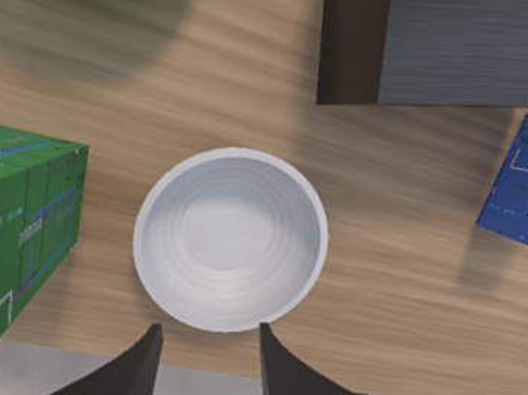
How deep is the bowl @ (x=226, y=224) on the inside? 2.4 centimetres.
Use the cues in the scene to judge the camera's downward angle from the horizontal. 72°.
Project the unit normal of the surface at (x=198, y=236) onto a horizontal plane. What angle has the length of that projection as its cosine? 90°.
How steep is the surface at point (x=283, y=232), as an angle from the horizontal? 35°.
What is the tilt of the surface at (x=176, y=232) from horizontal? 30°.
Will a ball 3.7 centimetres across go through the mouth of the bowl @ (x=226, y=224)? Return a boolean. True
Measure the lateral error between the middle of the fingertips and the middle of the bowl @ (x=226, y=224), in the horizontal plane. 1.8 centimetres.
